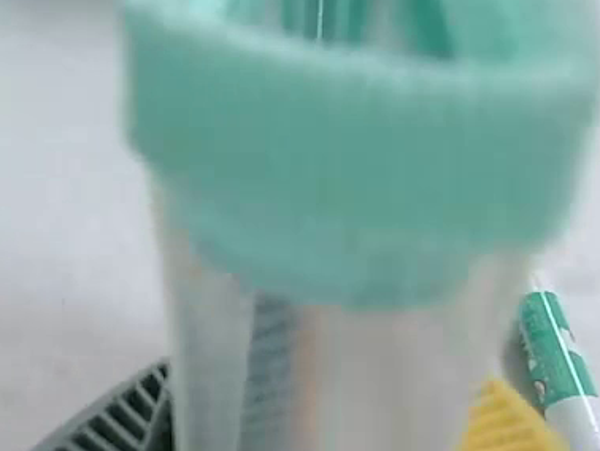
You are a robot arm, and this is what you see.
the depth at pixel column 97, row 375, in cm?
Close to 26.1 centimetres.
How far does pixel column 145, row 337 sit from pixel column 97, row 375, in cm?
Roughly 2.4 centimetres.
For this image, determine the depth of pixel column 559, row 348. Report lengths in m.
Pixel column 559, row 348 sits about 0.287 metres away.
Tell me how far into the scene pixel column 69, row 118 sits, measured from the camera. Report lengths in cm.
About 36.1 centimetres from the camera.
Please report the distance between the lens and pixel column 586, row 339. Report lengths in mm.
307 millimetres, roughly.
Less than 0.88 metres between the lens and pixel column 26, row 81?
yes
